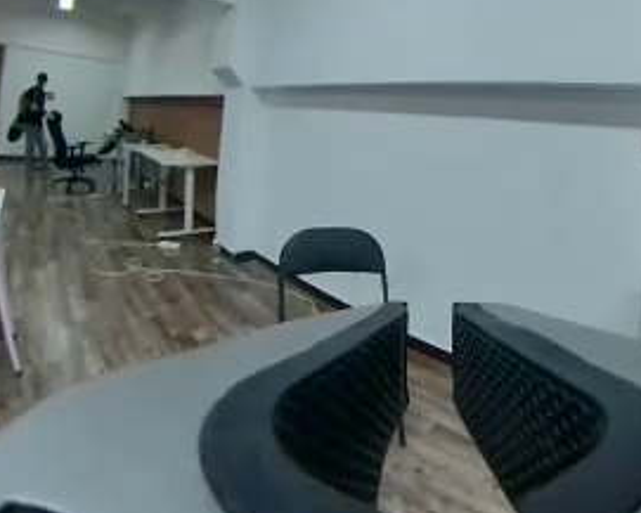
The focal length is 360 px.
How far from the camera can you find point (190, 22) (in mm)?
3815

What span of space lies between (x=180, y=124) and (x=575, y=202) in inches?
177.16

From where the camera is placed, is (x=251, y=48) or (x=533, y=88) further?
(x=251, y=48)

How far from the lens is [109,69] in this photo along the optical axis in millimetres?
5113

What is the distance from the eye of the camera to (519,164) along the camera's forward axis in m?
1.43

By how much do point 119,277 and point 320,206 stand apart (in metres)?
1.66

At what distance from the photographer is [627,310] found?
120.1 cm

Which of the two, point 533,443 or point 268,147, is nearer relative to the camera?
point 533,443

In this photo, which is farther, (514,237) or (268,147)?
(268,147)

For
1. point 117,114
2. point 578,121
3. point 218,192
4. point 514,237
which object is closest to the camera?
point 578,121

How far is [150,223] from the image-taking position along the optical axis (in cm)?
412.9

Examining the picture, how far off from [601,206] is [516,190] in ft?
1.31

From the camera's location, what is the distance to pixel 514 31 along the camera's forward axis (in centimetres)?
113.9

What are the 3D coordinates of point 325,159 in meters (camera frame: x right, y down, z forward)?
(0.017, -0.660, 2.462)

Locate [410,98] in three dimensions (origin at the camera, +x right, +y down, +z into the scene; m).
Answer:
(0.479, -0.871, 1.816)

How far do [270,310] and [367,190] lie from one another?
1.07 m

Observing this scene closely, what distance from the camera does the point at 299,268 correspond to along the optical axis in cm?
159.8

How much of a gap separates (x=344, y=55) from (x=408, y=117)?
58.6 cm

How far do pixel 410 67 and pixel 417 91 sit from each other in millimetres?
188

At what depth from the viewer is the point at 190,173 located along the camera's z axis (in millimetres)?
3664

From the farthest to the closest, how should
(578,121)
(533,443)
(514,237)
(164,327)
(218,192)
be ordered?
(218,192)
(164,327)
(514,237)
(578,121)
(533,443)

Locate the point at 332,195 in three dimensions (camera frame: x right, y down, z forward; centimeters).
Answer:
(7.3, -41.1, 246.3)

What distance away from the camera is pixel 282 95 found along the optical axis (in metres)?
2.76
